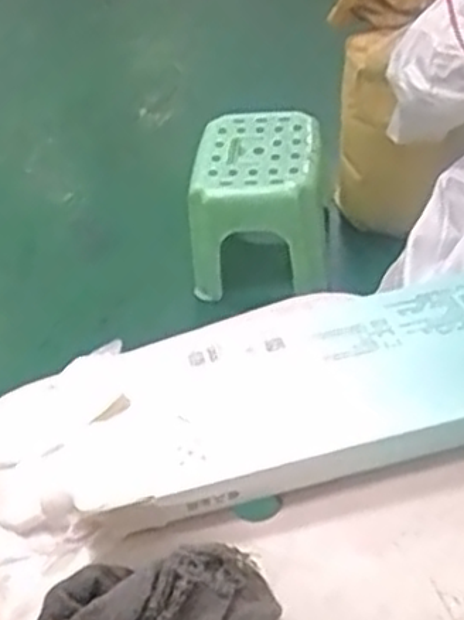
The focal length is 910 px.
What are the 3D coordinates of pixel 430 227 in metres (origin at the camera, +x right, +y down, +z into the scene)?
(0.209, -0.087, 0.963)

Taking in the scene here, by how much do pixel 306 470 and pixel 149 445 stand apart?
3.22 inches

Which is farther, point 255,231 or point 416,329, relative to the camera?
point 255,231

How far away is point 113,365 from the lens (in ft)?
1.66

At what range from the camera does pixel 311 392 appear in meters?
0.48

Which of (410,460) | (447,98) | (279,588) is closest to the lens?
(279,588)

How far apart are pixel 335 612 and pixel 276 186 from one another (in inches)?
34.44

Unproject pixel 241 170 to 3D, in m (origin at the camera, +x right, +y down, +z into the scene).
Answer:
(0.012, -0.193, 1.252)

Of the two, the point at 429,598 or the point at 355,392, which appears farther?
the point at 355,392

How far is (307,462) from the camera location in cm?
44.0

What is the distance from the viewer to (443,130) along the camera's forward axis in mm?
1068

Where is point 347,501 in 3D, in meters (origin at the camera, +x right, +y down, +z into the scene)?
(0.058, 0.096, 0.457)

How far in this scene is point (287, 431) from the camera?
1.505 ft

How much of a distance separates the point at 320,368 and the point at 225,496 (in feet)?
0.32

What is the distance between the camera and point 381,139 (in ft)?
4.02

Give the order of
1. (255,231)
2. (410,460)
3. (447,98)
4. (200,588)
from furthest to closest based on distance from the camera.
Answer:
1. (255,231)
2. (447,98)
3. (410,460)
4. (200,588)

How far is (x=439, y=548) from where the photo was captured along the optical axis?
1.405 ft

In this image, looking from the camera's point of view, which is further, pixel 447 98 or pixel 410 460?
pixel 447 98

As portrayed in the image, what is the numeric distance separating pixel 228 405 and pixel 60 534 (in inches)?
4.24

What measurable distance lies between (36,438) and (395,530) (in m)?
0.20

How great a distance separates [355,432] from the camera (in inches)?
17.73

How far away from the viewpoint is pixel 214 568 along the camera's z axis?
0.40 m

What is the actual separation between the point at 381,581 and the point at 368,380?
110 mm
